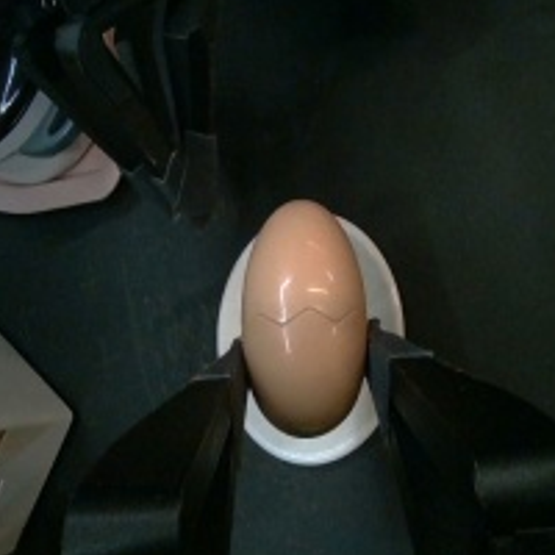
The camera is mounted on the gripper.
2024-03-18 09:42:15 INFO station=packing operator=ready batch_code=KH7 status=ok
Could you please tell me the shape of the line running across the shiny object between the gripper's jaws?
A zigzag
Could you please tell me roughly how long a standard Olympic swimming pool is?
50 metres
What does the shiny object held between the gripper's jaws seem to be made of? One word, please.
Plastic
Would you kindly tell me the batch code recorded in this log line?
KH7
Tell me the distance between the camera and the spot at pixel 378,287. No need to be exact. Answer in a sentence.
Seen from the camera, the spot at pixel 378,287 lies at a depth of 24 cm.
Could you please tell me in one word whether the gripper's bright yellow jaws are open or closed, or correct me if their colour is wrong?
Black
